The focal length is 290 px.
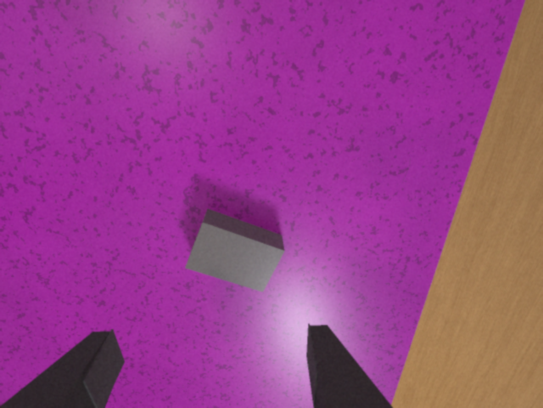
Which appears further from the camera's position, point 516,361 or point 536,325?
point 516,361

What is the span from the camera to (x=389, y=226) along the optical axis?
0.216 metres

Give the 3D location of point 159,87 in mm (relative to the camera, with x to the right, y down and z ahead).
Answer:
(-65, -68, 170)

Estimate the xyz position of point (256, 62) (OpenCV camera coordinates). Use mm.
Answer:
(-8, -81, 167)

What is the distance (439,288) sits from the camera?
109.7cm

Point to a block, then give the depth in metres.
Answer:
(235,251), 0.193 metres

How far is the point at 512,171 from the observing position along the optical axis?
3.008ft

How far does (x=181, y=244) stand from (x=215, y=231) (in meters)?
0.042

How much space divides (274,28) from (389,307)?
0.227 meters

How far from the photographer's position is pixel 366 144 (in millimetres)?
190

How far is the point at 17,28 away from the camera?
6.08 inches

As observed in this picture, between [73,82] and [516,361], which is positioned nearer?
[73,82]

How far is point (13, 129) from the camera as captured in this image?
175 mm

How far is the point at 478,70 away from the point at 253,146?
14.3cm

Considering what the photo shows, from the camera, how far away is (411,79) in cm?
17.5

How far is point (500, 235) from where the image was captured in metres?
1.014

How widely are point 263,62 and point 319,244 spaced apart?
0.424 feet
